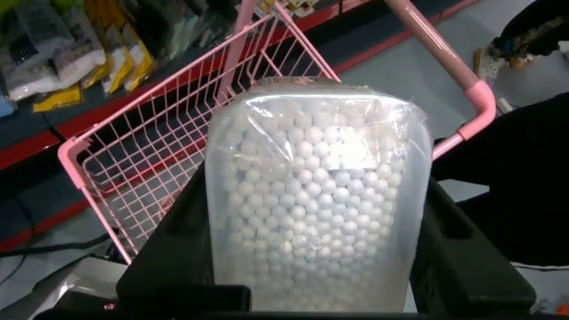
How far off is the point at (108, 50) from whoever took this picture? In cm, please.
70.9 cm.

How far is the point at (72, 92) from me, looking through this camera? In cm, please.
72.3 cm.

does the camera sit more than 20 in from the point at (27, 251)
Yes.

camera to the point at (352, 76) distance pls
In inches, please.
58.1 in.

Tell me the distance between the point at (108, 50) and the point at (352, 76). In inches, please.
43.3 in.

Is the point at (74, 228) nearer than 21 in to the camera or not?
No.

